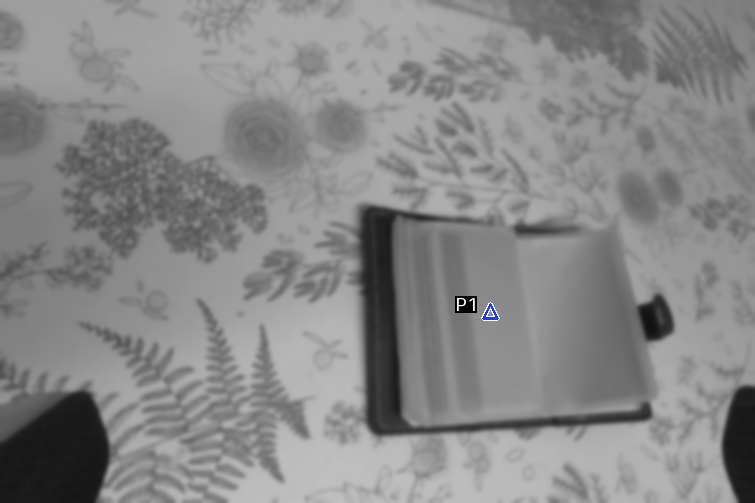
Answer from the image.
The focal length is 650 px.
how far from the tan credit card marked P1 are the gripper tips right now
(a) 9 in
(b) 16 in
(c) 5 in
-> a
